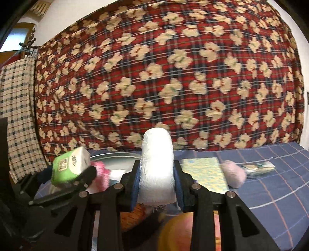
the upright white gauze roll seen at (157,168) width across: 31 mm
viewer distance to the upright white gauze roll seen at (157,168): 103 mm
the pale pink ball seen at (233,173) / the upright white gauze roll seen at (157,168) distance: 187 mm
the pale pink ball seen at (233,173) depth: 192 mm
